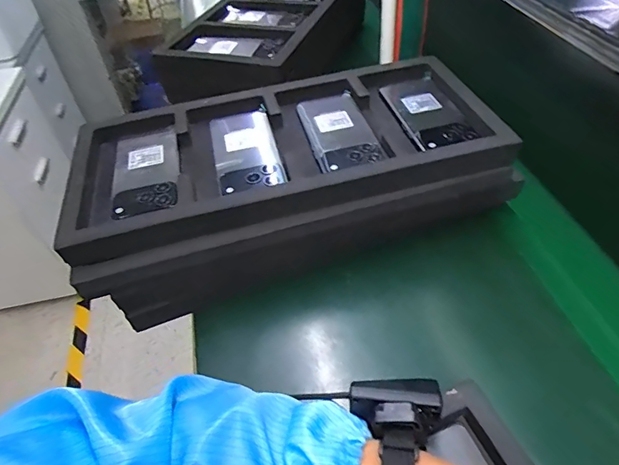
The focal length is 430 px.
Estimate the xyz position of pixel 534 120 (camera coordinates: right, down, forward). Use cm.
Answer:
(74.2, -36.9, 142.4)

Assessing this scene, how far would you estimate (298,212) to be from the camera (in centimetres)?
45.0

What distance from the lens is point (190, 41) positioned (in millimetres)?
875

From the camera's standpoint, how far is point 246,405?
0.311 meters

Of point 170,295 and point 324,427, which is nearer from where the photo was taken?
point 324,427

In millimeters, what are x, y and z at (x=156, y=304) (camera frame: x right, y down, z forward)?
(-166, 78, 470)

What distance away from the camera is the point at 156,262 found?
1.434 ft

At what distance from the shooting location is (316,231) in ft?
1.512

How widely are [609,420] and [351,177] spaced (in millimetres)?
323

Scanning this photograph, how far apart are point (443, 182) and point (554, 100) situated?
1.154 m

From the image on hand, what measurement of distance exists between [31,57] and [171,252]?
2540 millimetres

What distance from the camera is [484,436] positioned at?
0.363m

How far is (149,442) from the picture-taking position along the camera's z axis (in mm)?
280

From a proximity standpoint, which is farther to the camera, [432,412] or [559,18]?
[559,18]

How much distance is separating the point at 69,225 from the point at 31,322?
4.428 feet

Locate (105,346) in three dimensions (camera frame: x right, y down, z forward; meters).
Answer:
(-0.708, 0.396, 1.499)

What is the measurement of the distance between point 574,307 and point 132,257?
48.6 centimetres

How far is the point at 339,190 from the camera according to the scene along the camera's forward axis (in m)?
0.445

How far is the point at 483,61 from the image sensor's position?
1.368 metres

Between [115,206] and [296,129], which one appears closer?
[115,206]

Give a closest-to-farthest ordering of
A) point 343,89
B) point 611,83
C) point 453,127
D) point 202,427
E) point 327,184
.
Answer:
point 202,427, point 327,184, point 453,127, point 343,89, point 611,83

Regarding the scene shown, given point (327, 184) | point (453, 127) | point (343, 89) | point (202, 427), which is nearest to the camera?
point (202, 427)

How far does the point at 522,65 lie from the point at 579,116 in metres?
0.236
